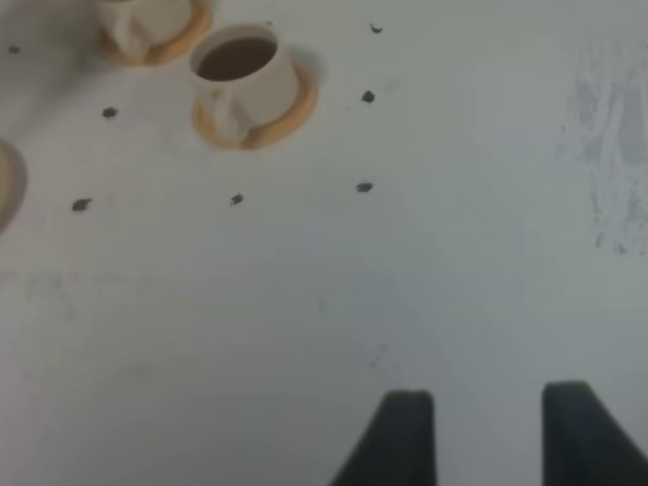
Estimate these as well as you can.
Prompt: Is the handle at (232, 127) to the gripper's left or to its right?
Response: Left.

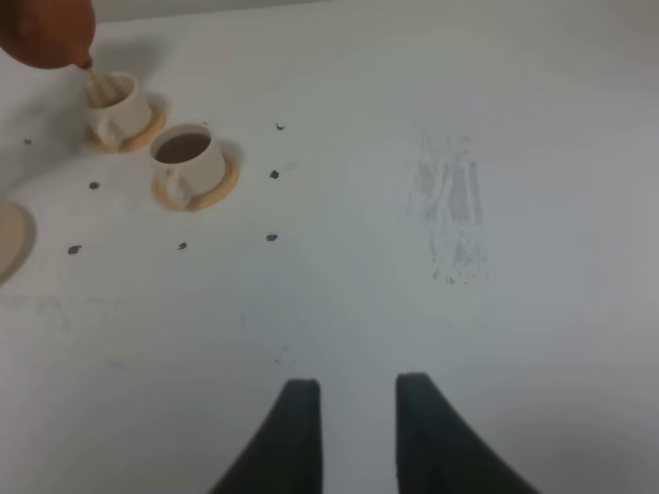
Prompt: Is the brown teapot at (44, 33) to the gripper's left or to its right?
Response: Left.

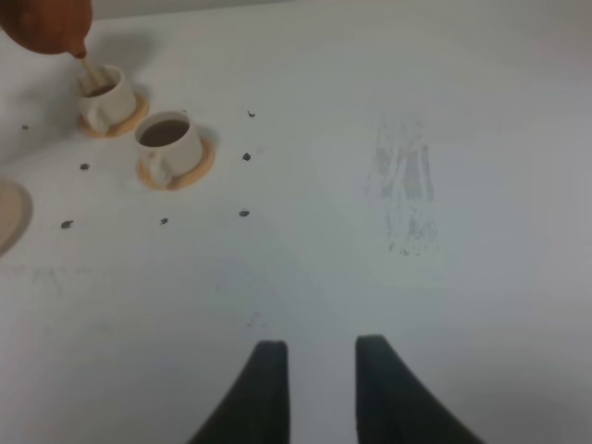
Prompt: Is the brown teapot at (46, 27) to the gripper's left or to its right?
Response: Left.

